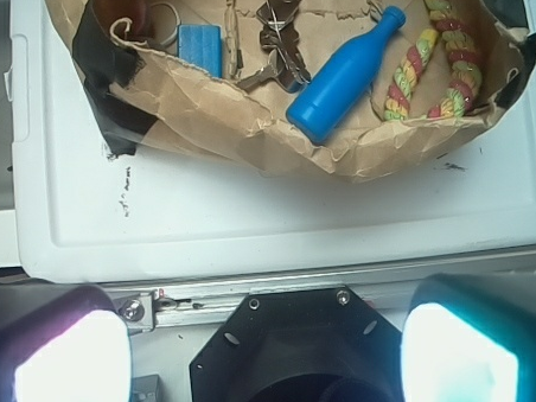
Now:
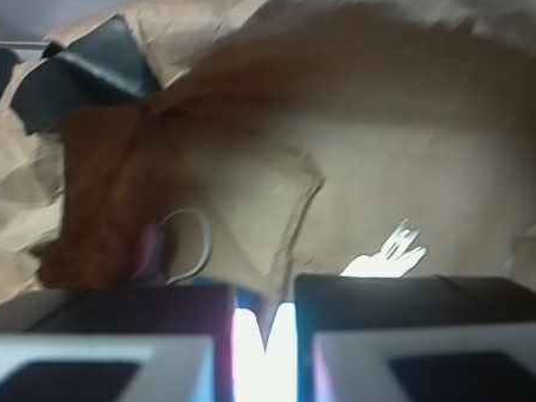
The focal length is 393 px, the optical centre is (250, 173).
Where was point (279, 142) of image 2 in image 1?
out of view
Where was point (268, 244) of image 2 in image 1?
[218, 9]
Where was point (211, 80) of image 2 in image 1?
out of view
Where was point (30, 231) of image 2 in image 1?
out of view
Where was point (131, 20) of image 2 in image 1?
out of view
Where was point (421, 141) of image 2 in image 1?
out of view
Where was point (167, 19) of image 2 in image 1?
out of view
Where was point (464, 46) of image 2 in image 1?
out of view
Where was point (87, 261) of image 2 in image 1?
hidden
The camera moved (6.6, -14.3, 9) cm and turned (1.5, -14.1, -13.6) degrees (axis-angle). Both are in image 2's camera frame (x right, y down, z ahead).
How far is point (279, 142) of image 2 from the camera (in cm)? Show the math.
Same point in image 1: out of view, so can't triangulate
Depth ≈ 19.9 cm
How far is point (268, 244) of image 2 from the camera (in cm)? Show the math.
Same point in image 1: (218, 9)
Lens distortion: small
Without the rotation = (218, 9) rotated by (-1.5, 14.1, 13.6) degrees = (353, 26)
Disparity in y = 26 − 244 = -218 px
Pixels from centre = 26 − 173 = -147 px
Depth = (focal length × move down − pixels from centre × move ahead) ÷ disparity = (393 × (-14.3) − (-147) × 9) ÷ (-218) = (-5619.9 − (-1323)) ÷ (-218) = -4296.9 ÷ (-218) = 19.7 cm
